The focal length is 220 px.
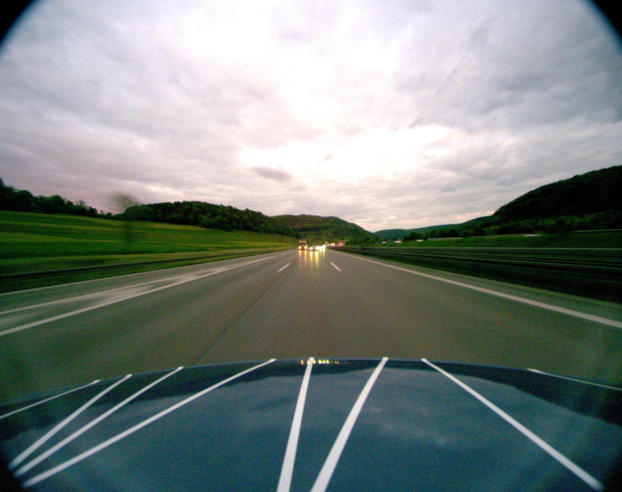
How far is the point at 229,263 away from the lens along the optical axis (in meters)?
22.5

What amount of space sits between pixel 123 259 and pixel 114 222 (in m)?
17.2

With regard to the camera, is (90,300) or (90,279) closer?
(90,300)

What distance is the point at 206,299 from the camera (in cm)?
707

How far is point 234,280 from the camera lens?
35.4ft

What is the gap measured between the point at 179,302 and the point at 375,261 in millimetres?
16870

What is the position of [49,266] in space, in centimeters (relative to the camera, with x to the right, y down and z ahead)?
(-1754, 118, 1455)

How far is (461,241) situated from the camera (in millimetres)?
42804

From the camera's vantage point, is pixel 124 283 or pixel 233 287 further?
pixel 124 283

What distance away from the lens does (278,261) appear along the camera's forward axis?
73.5ft

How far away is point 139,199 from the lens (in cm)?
3453

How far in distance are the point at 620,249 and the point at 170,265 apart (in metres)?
42.7

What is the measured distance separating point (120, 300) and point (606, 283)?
1346cm

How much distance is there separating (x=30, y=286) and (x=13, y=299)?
19.0 ft

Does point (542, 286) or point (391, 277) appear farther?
point (391, 277)

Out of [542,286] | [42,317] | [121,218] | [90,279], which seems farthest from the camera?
[121,218]

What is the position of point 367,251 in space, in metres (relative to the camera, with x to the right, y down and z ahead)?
(7.01, 0.41, 27.57)

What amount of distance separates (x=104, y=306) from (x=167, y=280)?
5.05 meters

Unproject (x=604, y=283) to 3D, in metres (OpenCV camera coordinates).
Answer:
(6.80, 0.81, 5.09)

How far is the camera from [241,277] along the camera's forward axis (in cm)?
1198

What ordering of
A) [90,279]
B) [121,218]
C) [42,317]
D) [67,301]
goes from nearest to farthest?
1. [42,317]
2. [67,301]
3. [90,279]
4. [121,218]

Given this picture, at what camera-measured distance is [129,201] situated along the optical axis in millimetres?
31699

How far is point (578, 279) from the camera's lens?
5577mm
